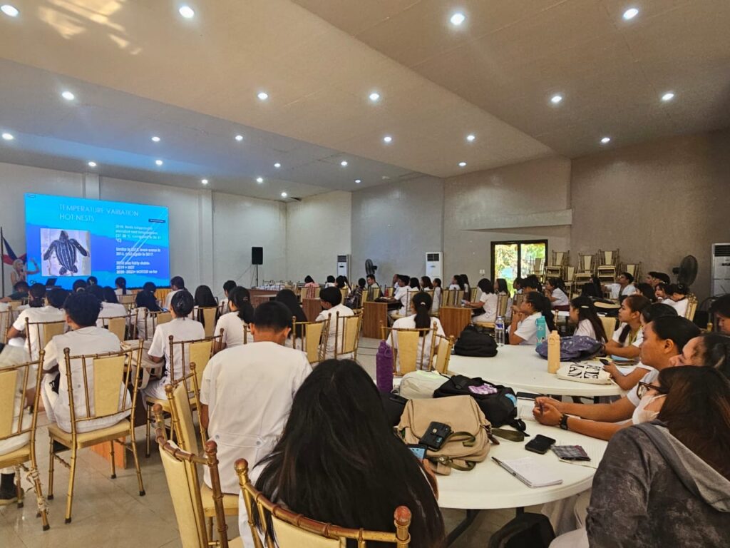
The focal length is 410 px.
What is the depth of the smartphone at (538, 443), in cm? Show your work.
Edge pixels: (524, 448), (555, 441)
Physical size across the line of sight ≈ 11.8 cm
Size in pixels = √((555 − 524)² + (448 − 441)²) = 32 px
Depth = focal length × physical size / size in pixels = 410 × 11.8 / 32 = 151.2 cm
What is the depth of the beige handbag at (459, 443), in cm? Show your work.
Edge pixels: (396, 431), (491, 431)
Physical size across the line of sight ≈ 33.3 cm
Size in pixels = 491 − 396 = 95 px
Depth = focal length × physical size / size in pixels = 410 × 33.3 / 95 = 143.7 cm
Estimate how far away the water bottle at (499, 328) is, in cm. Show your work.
Edge pixels: (499, 315), (499, 345)
Physical size across the line of sight ≈ 27.2 cm
Size in pixels = 345 − 315 = 30 px
Depth = focal length × physical size / size in pixels = 410 × 27.2 / 30 = 371.7 cm
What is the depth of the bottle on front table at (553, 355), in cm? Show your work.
Edge pixels: (553, 330), (554, 374)
Physical size across the line of sight ≈ 26.4 cm
Size in pixels = √((554 − 553)² + (374 − 330)²) = 44 px
Depth = focal length × physical size / size in pixels = 410 × 26.4 / 44 = 246.0 cm
